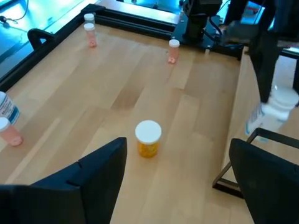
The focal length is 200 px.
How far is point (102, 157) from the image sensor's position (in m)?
0.081

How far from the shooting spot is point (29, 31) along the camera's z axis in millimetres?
570

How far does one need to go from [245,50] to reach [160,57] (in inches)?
9.21

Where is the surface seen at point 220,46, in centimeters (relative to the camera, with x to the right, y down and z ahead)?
(21.2, -19.6, 58.9)

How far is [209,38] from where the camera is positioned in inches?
23.68

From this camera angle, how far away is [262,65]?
260mm

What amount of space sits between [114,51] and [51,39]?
0.566 ft

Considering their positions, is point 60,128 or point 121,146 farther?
point 60,128

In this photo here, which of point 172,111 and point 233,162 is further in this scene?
point 172,111

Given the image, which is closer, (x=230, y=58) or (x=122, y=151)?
(x=122, y=151)

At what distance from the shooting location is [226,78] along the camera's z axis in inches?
20.89

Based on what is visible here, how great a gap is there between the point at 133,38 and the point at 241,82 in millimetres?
352

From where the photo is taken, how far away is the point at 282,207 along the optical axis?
0.063 metres

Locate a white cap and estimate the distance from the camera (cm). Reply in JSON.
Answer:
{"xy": [148, 138], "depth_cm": 33.5}

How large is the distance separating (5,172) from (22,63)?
27.8 centimetres

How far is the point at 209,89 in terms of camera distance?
503mm

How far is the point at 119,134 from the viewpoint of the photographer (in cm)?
41.5

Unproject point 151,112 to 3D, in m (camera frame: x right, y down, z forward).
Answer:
(0.005, 0.001, 0.453)
